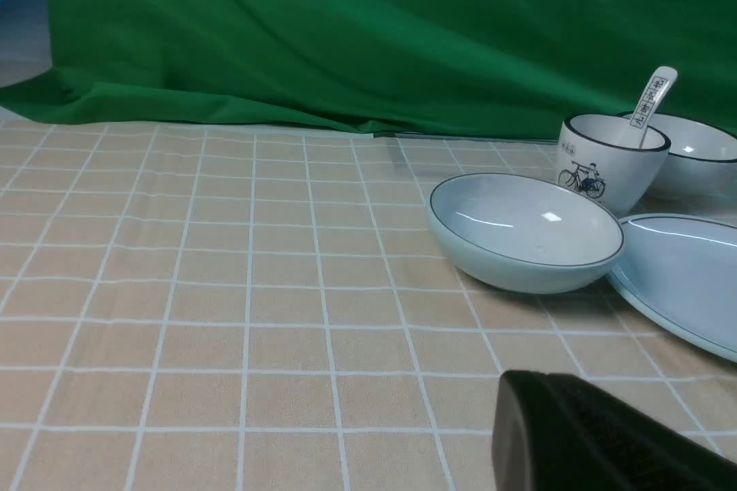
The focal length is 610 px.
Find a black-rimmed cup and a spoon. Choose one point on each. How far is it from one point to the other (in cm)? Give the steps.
Black-rimmed cup: at (609, 171), depth ≈ 44.7 cm
Spoon: at (663, 77), depth ≈ 47.0 cm
Gap in the image plane ≈ 9.1 cm
Depth gap = 47.0 - 44.7 = 2.3 cm
Distance = sqrt(gap in the image plane^2 + depth gap^2) = sqrt(9.1^2 + 2.3^2) = 9.4 cm
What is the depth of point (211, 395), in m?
0.309
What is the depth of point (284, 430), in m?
0.294
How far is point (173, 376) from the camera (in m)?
0.319
